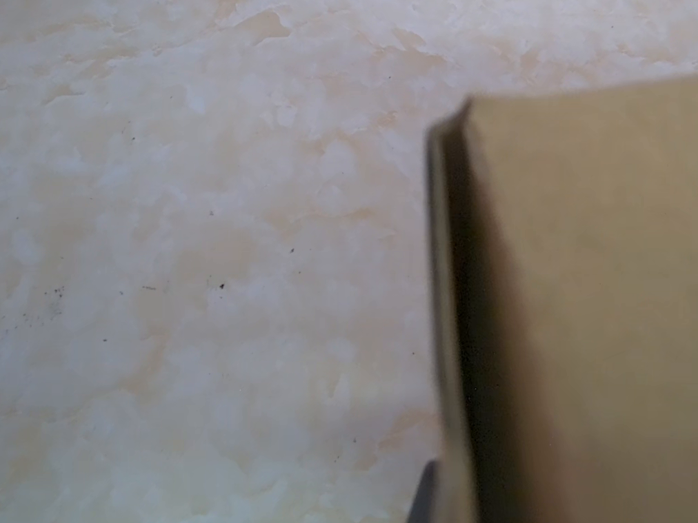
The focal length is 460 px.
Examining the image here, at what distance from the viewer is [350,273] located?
31.5cm

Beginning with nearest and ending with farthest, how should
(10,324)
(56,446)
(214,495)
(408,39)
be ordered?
(214,495), (56,446), (10,324), (408,39)

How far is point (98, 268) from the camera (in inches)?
13.38

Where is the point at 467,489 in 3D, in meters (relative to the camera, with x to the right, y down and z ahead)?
(0.028, 0.048, 0.106)

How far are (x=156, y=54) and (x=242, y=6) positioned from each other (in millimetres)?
73

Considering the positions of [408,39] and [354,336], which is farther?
[408,39]

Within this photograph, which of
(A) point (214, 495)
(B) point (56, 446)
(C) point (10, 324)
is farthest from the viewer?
(C) point (10, 324)

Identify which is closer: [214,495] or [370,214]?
[214,495]

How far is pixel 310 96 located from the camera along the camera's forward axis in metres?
0.357

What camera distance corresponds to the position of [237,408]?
0.302 m

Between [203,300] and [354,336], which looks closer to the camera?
[354,336]

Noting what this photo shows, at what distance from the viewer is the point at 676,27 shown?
1.092 feet

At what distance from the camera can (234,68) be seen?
1.219ft

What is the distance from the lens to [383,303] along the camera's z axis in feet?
1.005

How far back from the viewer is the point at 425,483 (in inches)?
3.47

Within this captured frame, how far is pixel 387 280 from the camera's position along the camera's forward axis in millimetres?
310

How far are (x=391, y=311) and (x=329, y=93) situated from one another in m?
0.163

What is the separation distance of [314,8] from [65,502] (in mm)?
345

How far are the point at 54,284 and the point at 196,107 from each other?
0.139m

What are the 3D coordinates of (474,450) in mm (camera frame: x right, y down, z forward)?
(43, 60, 157)

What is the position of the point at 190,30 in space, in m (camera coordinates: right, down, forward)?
(-0.118, -0.170, 0.386)

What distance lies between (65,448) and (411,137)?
0.888ft

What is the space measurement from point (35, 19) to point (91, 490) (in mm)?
324
